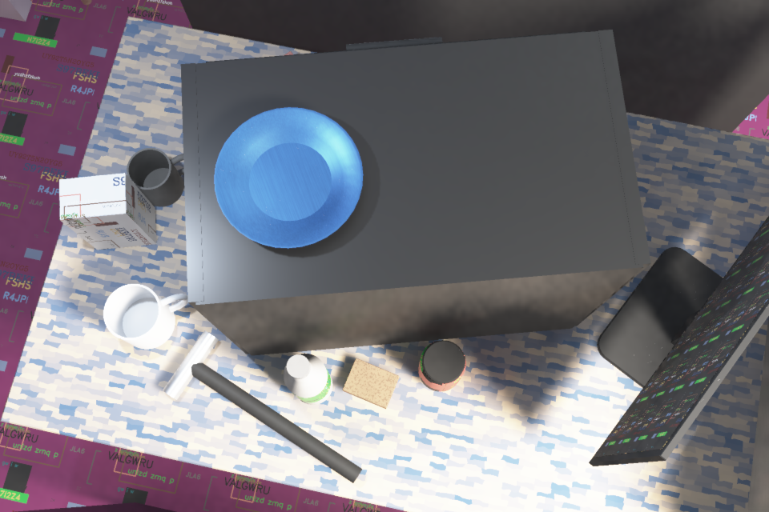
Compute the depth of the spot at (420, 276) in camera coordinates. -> About 0.99 meters from the camera.
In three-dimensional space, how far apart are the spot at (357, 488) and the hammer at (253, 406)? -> roughly 0.20 meters
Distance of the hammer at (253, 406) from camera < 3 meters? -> Yes
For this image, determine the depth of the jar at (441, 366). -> Depth: 1.27 meters.
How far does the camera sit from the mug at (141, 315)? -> About 1.40 meters from the camera.
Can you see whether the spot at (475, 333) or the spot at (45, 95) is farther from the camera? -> The spot at (45, 95) is further.
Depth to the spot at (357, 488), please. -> About 1.33 meters.
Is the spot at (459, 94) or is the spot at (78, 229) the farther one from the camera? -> The spot at (78, 229) is the farther one.
